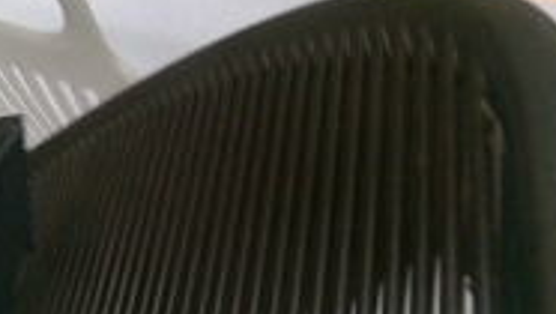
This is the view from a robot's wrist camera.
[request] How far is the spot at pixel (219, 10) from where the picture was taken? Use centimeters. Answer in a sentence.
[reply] The spot at pixel (219, 10) is at a depth of 24.6 cm.
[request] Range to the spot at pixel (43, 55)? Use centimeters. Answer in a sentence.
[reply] The spot at pixel (43, 55) appears at a camera distance of 12.9 cm.
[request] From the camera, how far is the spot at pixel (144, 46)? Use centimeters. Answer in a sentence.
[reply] In this image, the depth of the spot at pixel (144, 46) is roughly 24.0 cm.
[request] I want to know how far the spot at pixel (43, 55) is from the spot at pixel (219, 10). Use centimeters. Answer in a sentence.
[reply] Measured in 3D, the distance from the spot at pixel (43, 55) to the spot at pixel (219, 10) is 12.5 cm.
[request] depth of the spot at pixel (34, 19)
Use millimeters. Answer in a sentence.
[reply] The depth of the spot at pixel (34, 19) is 255 mm.
